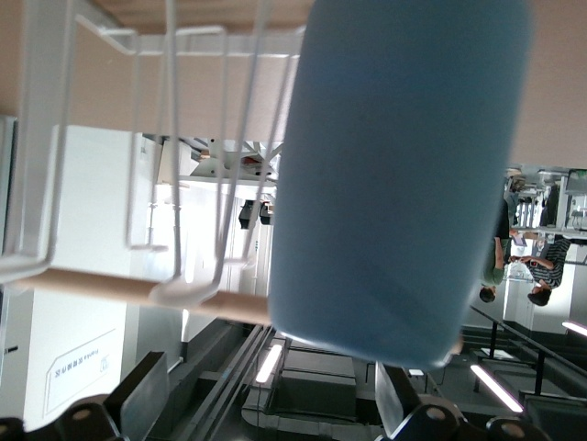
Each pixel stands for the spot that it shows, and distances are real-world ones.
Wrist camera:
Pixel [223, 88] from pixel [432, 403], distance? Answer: 313mm
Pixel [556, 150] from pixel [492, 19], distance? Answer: 458mm
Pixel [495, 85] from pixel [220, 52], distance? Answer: 203mm
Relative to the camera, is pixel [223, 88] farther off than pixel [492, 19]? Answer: Yes
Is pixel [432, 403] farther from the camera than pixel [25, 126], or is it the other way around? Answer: Pixel [25, 126]
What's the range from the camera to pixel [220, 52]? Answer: 251mm
